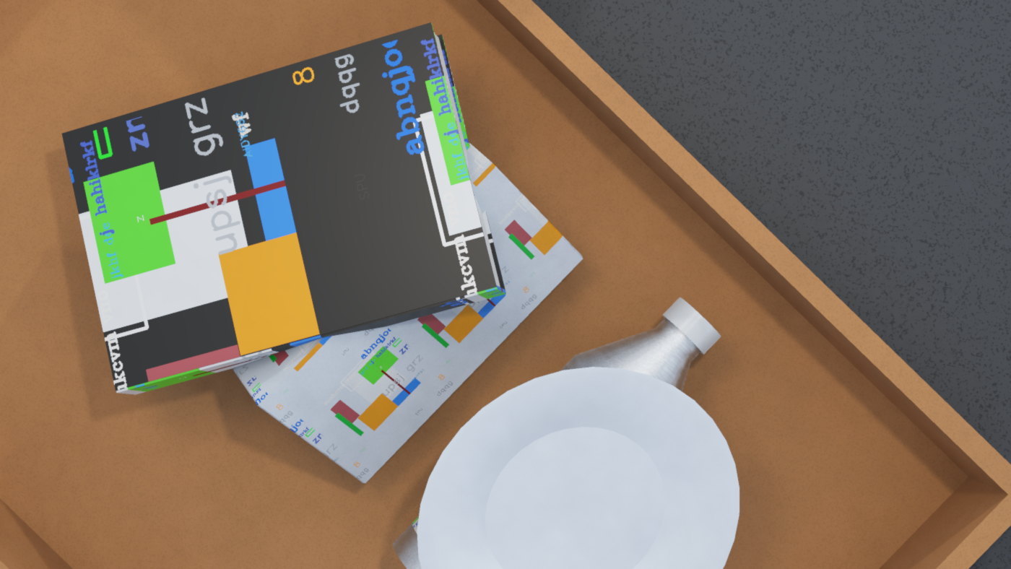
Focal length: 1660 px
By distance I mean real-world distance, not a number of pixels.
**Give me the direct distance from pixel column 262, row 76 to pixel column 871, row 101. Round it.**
around 33 centimetres

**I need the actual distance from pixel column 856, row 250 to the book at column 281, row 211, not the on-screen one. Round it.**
around 32 centimetres

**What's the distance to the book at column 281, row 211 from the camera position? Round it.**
around 83 centimetres

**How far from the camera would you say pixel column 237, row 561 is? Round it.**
around 91 centimetres

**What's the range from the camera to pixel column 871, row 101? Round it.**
around 91 centimetres

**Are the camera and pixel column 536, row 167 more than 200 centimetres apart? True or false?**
false

